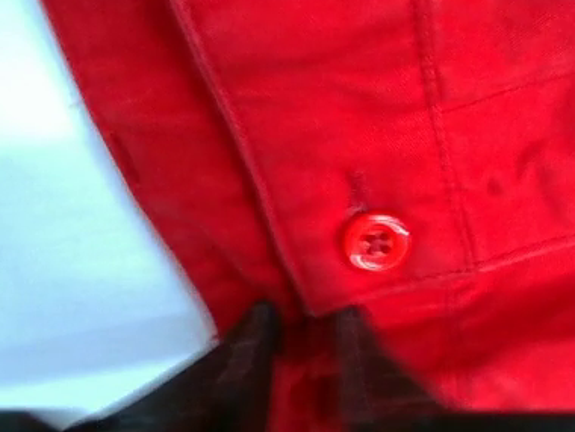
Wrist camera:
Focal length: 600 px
**How far is pixel (76, 228) from me, looking through this camera?**
approximately 13.4 cm

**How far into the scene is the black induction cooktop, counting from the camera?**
no black induction cooktop visible

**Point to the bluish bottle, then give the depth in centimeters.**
not in this picture

